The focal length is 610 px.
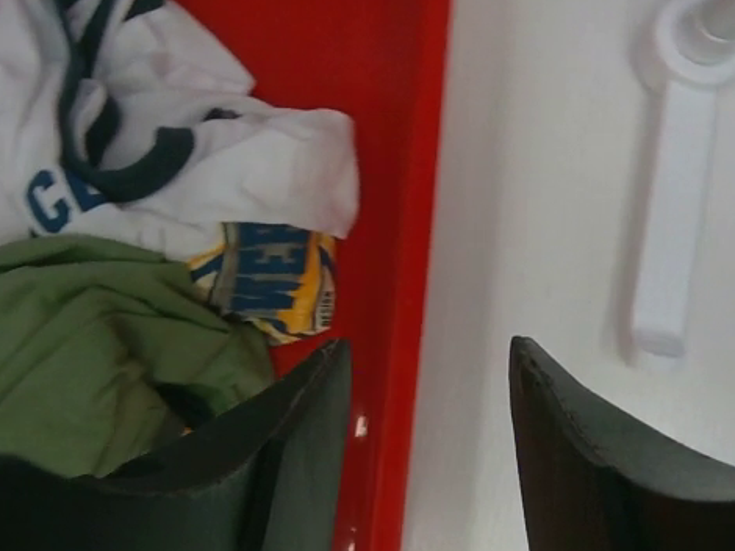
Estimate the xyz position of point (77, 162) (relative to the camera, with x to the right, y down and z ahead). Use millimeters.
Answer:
(-126, -50, 277)

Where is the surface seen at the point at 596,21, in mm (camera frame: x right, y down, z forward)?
(136, -151, 349)

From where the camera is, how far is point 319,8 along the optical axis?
0.360m

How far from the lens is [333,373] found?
5.11 inches

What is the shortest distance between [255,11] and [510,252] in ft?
0.672

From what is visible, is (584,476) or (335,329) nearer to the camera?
(584,476)

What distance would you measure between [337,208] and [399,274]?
0.068m

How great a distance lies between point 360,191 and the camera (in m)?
0.347

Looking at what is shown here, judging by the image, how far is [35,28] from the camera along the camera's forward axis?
1.048 feet

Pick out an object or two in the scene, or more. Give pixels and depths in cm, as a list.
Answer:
- white printed garment [150, 133]: 31.5 cm
- red bin [416, 133]: 27.2 cm

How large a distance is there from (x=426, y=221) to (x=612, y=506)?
8.26 inches

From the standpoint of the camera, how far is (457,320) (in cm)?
33.9

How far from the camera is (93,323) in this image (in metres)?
0.264

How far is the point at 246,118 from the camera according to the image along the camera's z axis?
1.021ft

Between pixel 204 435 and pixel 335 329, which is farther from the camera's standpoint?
pixel 335 329

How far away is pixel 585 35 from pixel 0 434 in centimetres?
35.6

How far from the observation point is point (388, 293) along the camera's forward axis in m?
0.339
